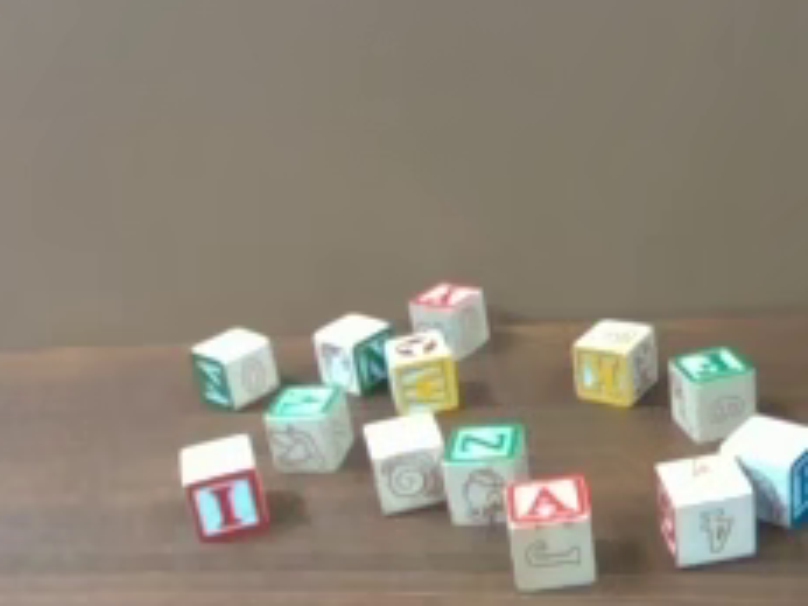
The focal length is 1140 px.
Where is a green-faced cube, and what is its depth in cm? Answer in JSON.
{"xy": [484, 460], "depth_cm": 45.6}
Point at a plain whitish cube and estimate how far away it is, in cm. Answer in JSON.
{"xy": [711, 530], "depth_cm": 41.8}
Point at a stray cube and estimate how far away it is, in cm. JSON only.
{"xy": [781, 450], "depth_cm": 43.6}
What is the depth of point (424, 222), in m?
0.630
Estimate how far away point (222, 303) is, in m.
0.669
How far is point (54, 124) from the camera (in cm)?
63.2
